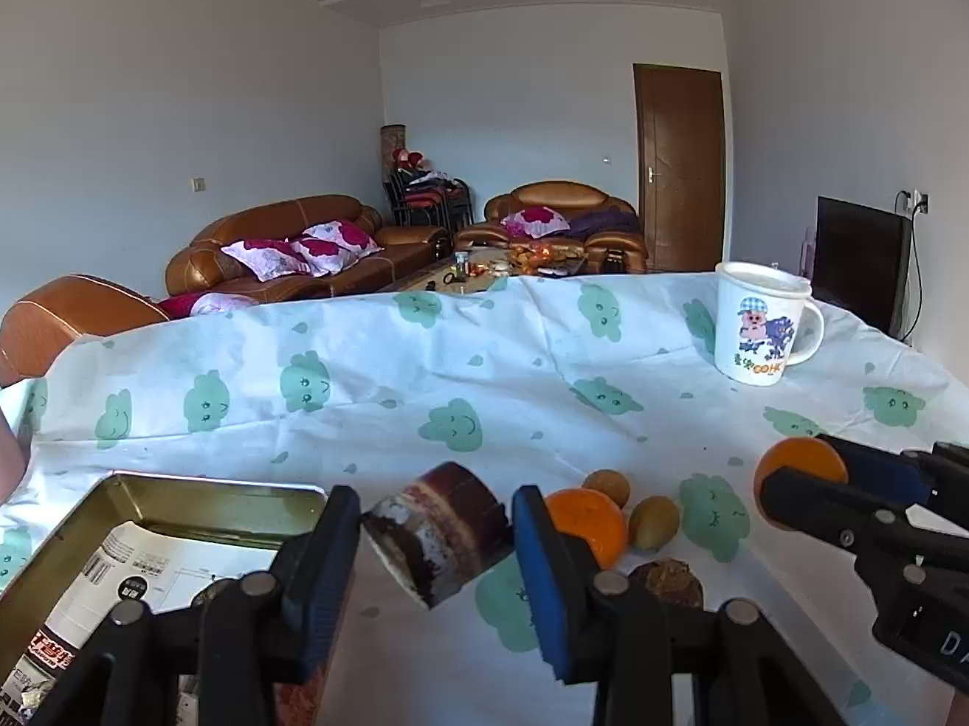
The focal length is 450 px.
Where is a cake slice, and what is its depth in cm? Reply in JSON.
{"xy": [440, 532], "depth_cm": 10.6}
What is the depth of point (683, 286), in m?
0.441
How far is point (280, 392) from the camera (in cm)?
36.6
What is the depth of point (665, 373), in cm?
37.0
